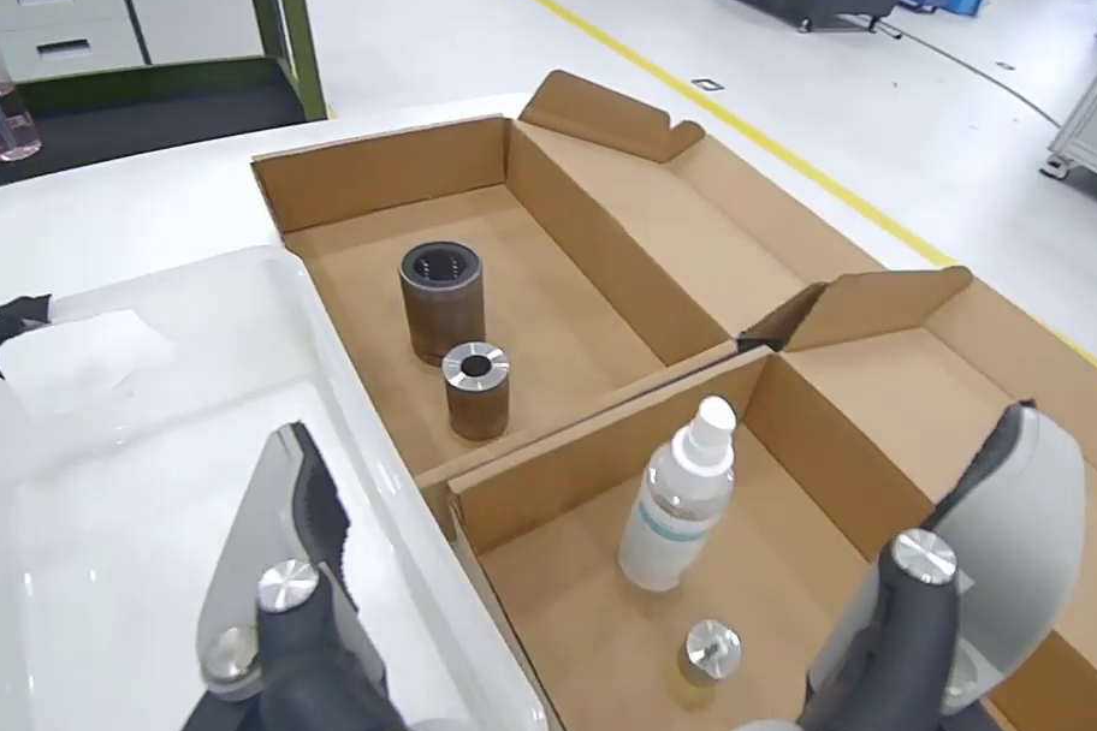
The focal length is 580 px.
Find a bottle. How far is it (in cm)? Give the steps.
Location: (679, 515)
Opposite edges: (641, 479), (725, 508)
Apparent size = √((725 - 641)² + (508 - 479)²) = 89 px
Real size ≈ 3.9 cm
Depth = focal length · real size / apparent size = 580 · 3.9 / 89 = 25.4 cm
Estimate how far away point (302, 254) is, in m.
0.445
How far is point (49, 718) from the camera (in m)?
0.238
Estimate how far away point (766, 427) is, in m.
0.381
